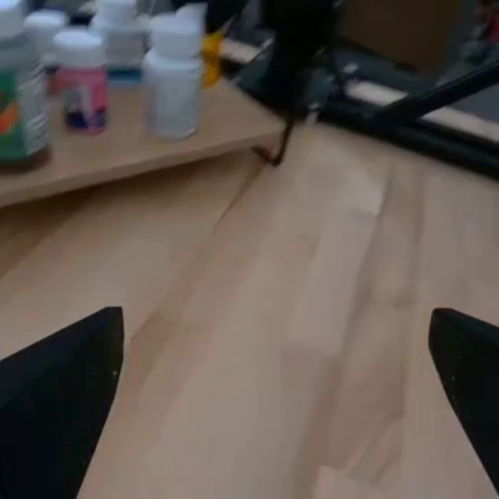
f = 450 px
fingertip aim correction toward the cap at pixel column 79, row 49	left: 139 mm, up: 86 mm
fingertip aim correction toward the white bottle at pixel column 172, row 63	left: 71 mm, up: 77 mm
